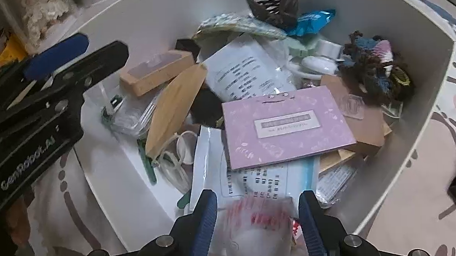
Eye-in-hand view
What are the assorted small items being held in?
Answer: They are piled together in a white open container.
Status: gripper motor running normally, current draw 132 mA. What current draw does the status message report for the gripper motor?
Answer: 132 mA
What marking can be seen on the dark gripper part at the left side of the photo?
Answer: It has light lettering that reads "GenRobot.AI".
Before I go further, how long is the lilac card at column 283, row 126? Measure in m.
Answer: 0.092 m
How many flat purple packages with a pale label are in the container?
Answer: There is one flat purple package with a pale label.
